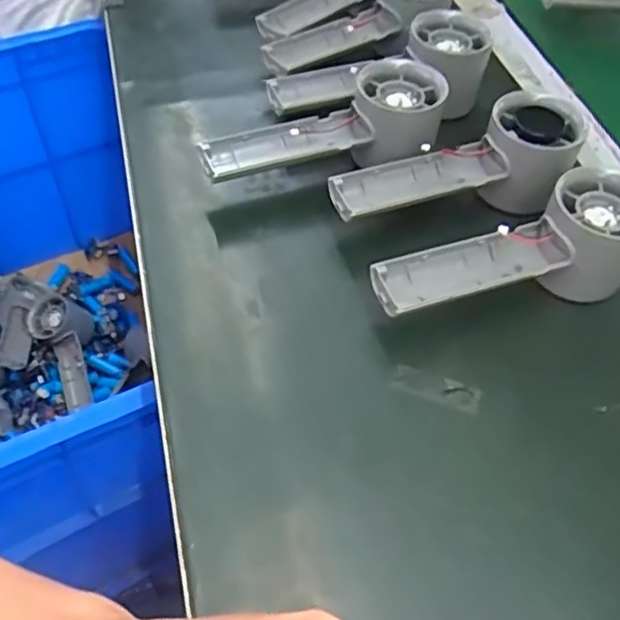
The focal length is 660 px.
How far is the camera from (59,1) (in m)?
0.860

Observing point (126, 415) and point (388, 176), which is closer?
point (388, 176)

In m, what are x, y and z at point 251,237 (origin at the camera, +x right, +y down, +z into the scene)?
(-0.037, -0.045, 0.415)

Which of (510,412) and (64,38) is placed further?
(64,38)

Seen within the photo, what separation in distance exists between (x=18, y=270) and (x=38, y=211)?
0.089 m

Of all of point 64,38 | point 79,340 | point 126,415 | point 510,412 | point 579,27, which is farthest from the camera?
point 79,340

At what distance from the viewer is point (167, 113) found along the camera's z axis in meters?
0.478

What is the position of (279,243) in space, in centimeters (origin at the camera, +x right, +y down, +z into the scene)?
(-1.9, -4.2, 41.4)

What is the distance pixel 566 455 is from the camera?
0.330 metres

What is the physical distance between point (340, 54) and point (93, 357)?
490 mm

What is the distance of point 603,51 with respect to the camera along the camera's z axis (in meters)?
0.601

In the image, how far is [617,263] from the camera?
1.223ft

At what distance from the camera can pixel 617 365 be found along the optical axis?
356mm

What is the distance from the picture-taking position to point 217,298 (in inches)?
14.65

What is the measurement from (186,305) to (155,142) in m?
0.153

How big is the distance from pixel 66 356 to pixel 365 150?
491 millimetres

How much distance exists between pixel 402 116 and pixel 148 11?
29.1 cm

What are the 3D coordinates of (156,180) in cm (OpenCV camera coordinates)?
(-10.1, -8.5, 43.5)

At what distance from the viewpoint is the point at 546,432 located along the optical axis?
0.335m

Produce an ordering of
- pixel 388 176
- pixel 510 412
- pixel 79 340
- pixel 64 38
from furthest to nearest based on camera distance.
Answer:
1. pixel 79 340
2. pixel 64 38
3. pixel 388 176
4. pixel 510 412

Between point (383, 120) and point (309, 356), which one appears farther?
point (383, 120)

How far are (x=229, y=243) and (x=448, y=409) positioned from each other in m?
0.166

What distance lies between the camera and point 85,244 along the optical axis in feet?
2.964
